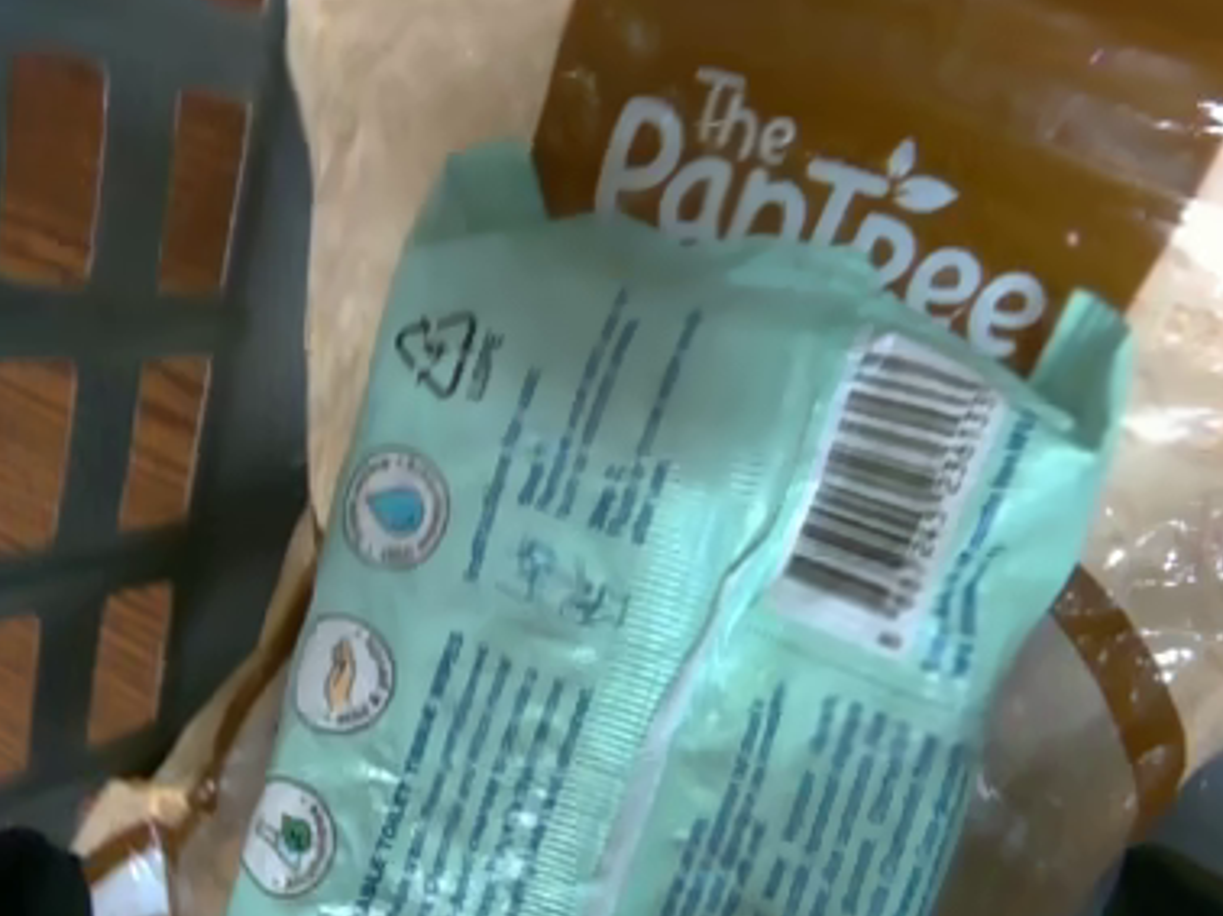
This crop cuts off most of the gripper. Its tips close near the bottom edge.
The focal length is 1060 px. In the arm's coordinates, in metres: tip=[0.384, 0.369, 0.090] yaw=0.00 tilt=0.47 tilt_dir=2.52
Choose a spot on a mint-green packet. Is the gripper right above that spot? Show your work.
Mint-green packet: pixel (642, 713)
Going straight down, the gripper lands at: (612, 839)
Error right in the picture ~ 0.002 m
Error up in the picture ~ 0.012 m
Picture right, in the arm's axes = (cos(yaw), sin(yaw)) = (cos(0.00), sin(0.00)) = (1.000, 0.000)
Picture up, in the arm's axes = (-sin(yaw), cos(yaw)) = (0.000, 1.000)
Move = error right * picture right + error up * picture up = 0.002 * (1.000, 0.000) + 0.012 * (0.000, 1.000) = (0.002, 0.012) m
Target = tip + move = (0.384, 0.369) + (0.002, 0.012) = (0.386, 0.381) m
Length of the move = sqrt(0.002**2 + 0.012**2) = 0.012 m
Lined up (within 0.02 m)? 0.012 < 0.02, so yes
